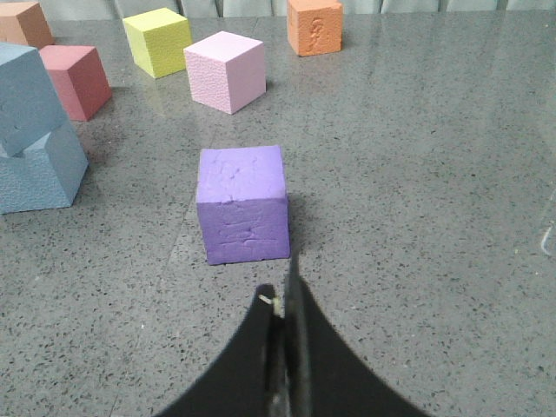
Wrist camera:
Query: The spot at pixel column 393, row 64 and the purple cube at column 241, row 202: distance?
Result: about 35.9 centimetres
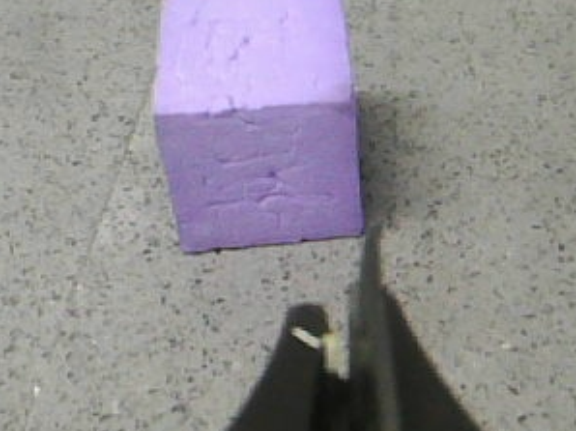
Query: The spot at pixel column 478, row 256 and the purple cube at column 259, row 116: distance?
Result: about 8.4 centimetres
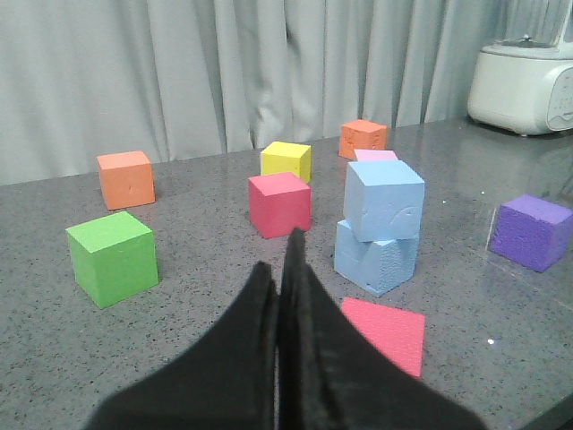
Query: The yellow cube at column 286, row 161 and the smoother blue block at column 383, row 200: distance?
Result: about 26.1 centimetres
